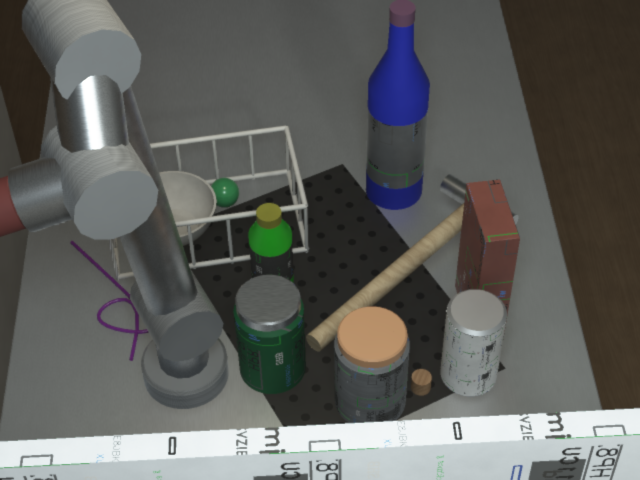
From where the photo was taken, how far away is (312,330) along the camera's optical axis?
56.31 inches

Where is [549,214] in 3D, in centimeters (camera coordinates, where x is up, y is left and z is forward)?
(3.4, -30.2, 157.9)

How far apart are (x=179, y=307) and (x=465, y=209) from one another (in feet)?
1.16

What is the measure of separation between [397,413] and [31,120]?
1.95 m

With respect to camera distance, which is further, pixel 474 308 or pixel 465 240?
pixel 465 240

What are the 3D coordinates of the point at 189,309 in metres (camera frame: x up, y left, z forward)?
(-0.074, 0.139, 1.275)

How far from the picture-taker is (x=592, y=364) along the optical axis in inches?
99.10

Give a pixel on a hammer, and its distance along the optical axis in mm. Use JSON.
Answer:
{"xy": [398, 266], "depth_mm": 1488}

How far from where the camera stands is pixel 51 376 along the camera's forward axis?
141.4 centimetres

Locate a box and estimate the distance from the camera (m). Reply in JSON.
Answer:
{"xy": [487, 242], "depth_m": 1.302}

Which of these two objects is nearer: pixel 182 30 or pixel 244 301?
pixel 244 301

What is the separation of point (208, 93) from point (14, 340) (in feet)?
1.62

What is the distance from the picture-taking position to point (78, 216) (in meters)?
1.00

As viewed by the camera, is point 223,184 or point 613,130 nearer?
point 223,184

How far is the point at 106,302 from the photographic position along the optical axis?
1.49 m

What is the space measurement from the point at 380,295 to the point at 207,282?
220mm

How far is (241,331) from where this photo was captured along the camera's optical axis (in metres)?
1.32

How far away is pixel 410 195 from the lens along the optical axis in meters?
1.57

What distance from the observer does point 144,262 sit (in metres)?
1.21
